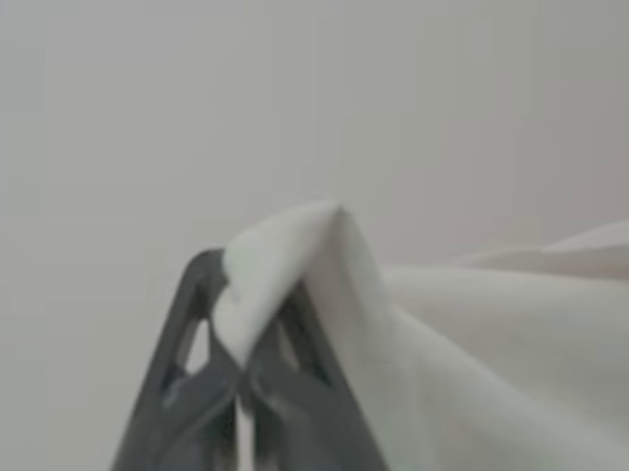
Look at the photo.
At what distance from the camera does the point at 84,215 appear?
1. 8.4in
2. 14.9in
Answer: 2
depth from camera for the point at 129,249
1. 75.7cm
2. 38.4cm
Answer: 2
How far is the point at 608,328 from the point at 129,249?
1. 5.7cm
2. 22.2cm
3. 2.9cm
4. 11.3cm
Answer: 2
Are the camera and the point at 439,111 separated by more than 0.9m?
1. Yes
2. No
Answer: 2
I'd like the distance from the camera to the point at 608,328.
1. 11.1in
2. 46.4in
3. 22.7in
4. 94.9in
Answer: 1
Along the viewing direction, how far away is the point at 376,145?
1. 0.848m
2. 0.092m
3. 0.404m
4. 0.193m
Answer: 3
